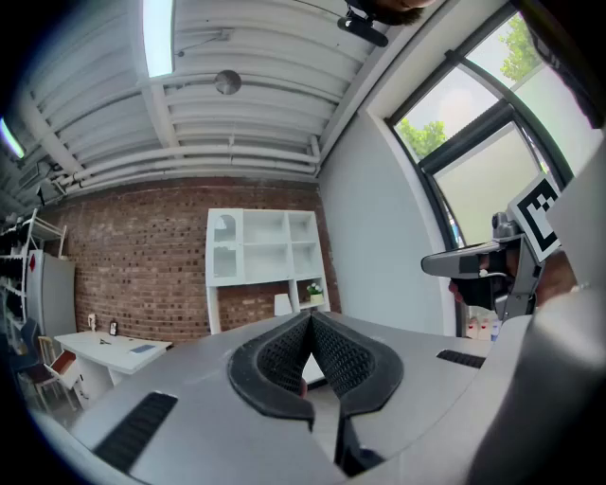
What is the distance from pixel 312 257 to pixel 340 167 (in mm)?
1080

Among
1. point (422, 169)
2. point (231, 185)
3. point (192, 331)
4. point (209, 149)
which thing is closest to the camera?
point (422, 169)

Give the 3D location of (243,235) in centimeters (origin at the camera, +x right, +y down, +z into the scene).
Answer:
(-64.6, -6.6, 138.3)

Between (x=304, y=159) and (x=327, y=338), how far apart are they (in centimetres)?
171.0

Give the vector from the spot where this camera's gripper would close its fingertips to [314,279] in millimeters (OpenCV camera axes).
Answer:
(66, 326, 1287)

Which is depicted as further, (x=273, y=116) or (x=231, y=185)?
(x=231, y=185)

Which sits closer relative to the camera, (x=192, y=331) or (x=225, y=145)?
(x=192, y=331)

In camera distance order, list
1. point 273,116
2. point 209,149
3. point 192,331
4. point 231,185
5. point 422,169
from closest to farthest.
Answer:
point 422,169
point 192,331
point 209,149
point 273,116
point 231,185

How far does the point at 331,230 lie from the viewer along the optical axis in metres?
1.773

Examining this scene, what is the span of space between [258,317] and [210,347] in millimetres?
1466

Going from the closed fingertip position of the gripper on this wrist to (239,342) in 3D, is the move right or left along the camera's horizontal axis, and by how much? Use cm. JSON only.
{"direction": "left", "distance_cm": 4.5}

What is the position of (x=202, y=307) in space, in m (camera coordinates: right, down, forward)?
(-0.999, 0.623, 1.111)

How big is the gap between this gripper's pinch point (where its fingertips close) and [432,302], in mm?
1048

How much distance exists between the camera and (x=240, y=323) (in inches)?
47.19

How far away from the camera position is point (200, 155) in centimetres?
122.7

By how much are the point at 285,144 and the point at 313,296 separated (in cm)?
187.0

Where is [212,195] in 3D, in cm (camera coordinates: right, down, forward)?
(-109.9, -53.7, 144.2)

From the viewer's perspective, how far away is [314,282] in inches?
54.77

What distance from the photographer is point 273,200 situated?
1.690 meters

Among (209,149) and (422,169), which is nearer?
(422,169)

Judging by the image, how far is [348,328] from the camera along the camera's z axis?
3.14 inches

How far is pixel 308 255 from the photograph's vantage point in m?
1.587

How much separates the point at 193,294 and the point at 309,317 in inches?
61.21

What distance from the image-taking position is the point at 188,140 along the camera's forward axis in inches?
47.48

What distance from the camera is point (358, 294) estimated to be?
136.3 centimetres

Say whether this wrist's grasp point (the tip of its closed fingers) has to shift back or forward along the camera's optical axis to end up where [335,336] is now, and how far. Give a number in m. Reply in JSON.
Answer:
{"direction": "back", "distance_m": 0.033}

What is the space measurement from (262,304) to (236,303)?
259 mm
